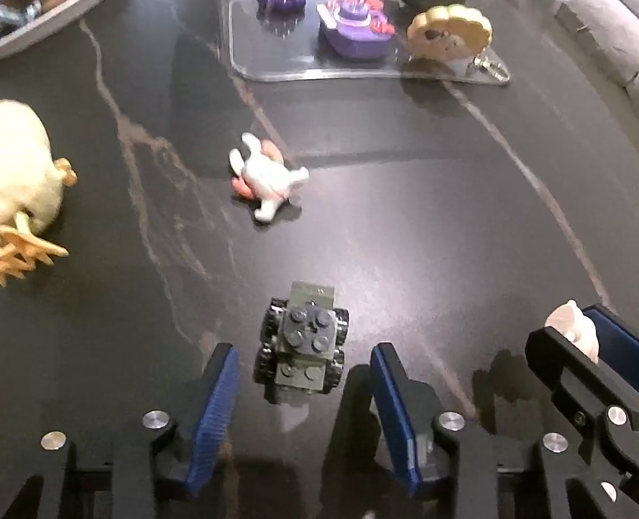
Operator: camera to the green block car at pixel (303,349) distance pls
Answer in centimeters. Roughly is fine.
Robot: It's 11 cm away.
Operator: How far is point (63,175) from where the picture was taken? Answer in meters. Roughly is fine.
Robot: Maybe 0.13 m.
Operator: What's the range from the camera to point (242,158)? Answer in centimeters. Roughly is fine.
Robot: That's 16 cm.
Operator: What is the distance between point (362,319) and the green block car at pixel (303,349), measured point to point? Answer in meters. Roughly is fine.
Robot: roughly 0.04 m
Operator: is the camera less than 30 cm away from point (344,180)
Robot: Yes
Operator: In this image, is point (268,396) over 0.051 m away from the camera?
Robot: Yes
